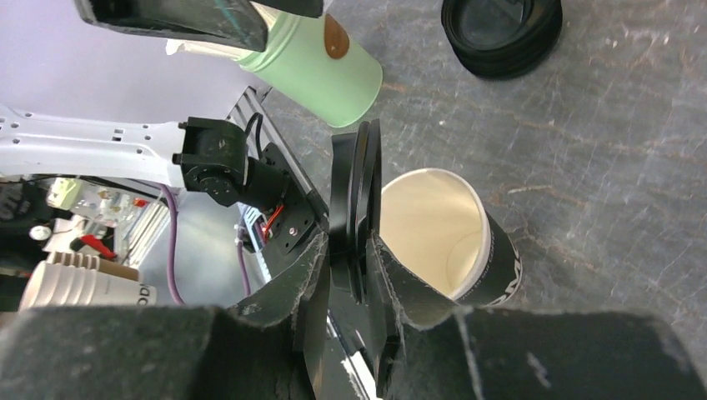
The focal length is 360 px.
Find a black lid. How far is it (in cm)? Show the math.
Pixel: (502, 32)
Edges: (448, 39), (556, 39)
Size in pixels = 556 − 448 = 108 px
True size ≈ 8.8 cm
Depth = focal length × true size / size in pixels = 360 × 8.8 / 108 = 29.3 cm
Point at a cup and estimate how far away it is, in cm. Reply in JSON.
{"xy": [62, 285], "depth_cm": 57.3}
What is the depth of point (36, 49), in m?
0.545
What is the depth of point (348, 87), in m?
0.428
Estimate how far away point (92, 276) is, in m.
0.612
